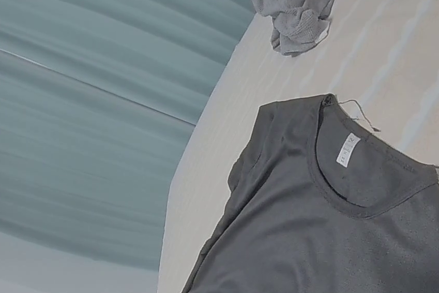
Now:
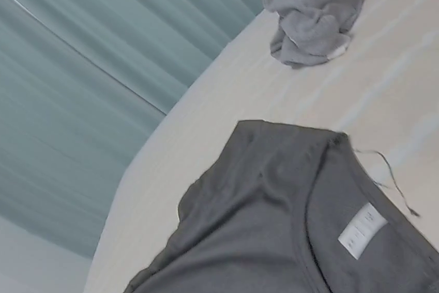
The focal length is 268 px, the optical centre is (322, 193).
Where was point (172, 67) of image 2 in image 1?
[188, 80]
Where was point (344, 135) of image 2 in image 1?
[332, 95]
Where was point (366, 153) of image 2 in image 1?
[346, 103]
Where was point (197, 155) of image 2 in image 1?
[233, 144]
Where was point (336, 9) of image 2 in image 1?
[313, 2]
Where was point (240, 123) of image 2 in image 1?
[262, 108]
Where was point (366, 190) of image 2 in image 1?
[348, 125]
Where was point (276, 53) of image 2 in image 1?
[277, 47]
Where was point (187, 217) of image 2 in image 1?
[236, 187]
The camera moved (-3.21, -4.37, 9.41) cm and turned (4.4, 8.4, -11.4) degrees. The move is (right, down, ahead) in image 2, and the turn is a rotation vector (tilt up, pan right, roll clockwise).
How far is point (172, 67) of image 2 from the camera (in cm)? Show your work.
In image 1: (188, 80)
Lens distortion: too large to triangulate
Depth ≈ 129.3 cm
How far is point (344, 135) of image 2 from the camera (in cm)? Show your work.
In image 1: (332, 95)
Lens distortion: small
Corrected for the turn = (332, 95) rotated by (-4.4, -8.4, 11.4) degrees = (310, 118)
Disparity in x = 310 − 344 = -34 px
Pixels from centre = 310 − 322 = -12 px
Depth = (focal length × move right − pixels from centre × move ahead) / disparity = (268 × (-3.21) − (-12) × 9.41) / (-34) = (-860.28 − (-112.92)) / (-34) = -747.36 / (-34) = 22.0 cm
